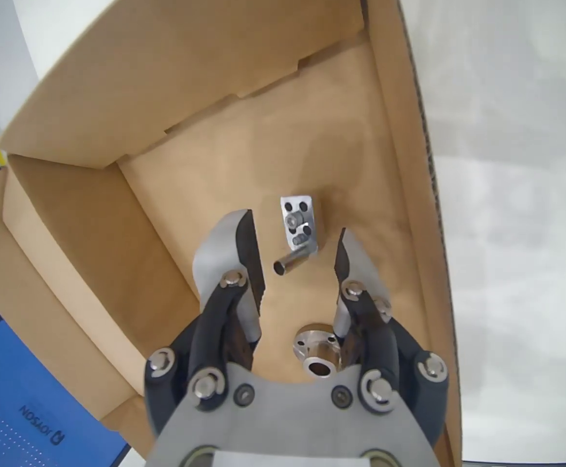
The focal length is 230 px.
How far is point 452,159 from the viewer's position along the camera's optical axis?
0.120 meters

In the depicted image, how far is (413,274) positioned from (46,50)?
1.051 ft

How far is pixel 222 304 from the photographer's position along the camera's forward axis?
0.276 feet

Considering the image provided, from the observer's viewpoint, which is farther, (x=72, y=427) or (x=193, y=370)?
(x=72, y=427)

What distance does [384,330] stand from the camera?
76 mm

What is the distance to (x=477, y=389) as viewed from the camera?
191 mm

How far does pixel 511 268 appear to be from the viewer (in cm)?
13.7

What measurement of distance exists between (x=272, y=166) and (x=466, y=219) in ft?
0.399

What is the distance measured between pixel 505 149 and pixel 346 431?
14.4cm

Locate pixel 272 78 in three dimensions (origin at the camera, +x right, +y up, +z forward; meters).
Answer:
(-0.006, 0.088, 0.130)

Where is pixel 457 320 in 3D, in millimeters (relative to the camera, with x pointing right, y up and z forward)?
(126, -63, 164)

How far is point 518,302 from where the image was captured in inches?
5.73

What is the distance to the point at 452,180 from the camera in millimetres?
125

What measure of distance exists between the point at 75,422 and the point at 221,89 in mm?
1773

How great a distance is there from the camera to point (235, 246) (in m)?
0.104

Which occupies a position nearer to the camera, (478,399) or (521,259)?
(521,259)

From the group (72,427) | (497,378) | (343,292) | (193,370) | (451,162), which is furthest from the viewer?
(72,427)
